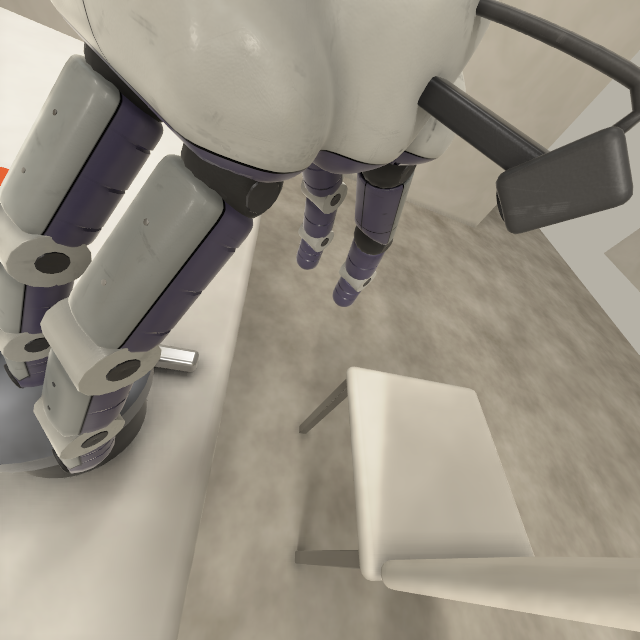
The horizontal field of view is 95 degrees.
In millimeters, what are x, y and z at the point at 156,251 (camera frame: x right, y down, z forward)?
(-48, -20, 86)

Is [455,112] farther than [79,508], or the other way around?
[79,508]

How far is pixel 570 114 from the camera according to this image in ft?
7.379

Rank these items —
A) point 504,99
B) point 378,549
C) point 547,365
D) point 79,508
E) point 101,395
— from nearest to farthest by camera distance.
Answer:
point 101,395
point 79,508
point 378,549
point 547,365
point 504,99

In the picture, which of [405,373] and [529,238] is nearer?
[405,373]

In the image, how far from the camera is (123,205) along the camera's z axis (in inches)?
18.08

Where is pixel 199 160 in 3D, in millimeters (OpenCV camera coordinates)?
(-33, -43, 80)

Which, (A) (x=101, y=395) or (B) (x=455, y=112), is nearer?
(B) (x=455, y=112)

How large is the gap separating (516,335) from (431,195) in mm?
1477

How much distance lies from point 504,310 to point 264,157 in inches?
102.58

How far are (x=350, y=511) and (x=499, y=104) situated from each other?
9.313ft

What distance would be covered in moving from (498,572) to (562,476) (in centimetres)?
160.3

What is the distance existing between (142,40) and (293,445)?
1.147 m

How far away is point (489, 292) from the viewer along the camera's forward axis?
2.334m

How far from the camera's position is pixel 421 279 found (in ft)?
6.811

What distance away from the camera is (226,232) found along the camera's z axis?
0.090 m

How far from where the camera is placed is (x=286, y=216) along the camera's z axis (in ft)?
6.303

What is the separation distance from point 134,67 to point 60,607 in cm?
33.6

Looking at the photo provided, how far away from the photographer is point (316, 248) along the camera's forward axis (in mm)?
289

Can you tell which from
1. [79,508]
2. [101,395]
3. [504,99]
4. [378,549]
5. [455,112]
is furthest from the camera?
[504,99]

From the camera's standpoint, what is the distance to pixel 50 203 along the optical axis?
107mm

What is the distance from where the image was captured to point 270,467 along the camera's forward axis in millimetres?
1011

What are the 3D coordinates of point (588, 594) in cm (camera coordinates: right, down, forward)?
(23.6, 24.1, 25.9)
